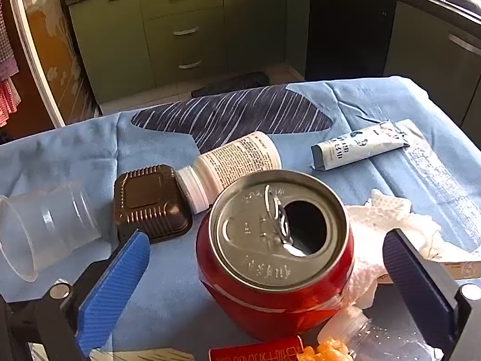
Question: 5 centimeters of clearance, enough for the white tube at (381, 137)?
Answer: Yes

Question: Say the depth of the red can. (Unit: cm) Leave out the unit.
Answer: 10.1

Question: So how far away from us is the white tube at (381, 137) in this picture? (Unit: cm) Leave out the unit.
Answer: 28.1

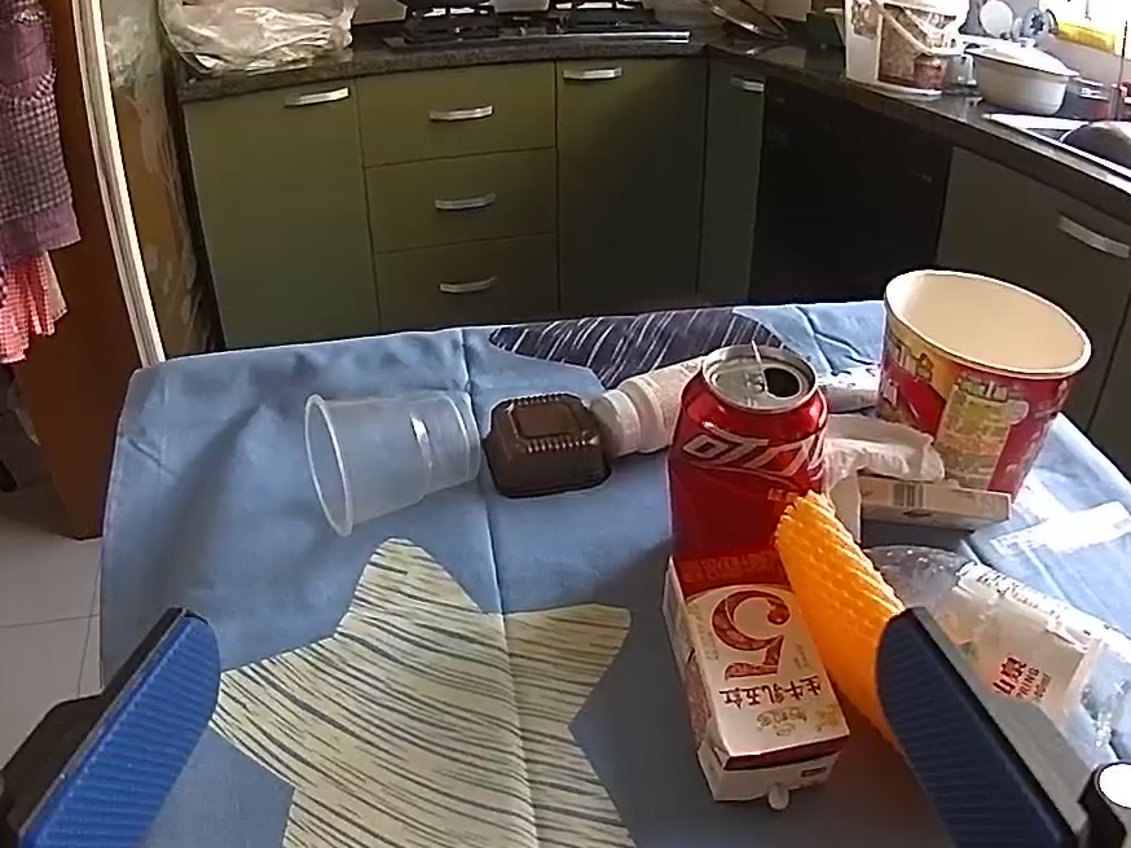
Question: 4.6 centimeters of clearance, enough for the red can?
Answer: No

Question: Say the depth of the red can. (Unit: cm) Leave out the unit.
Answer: 33.3

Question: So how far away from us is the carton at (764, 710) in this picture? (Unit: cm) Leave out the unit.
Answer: 28.5

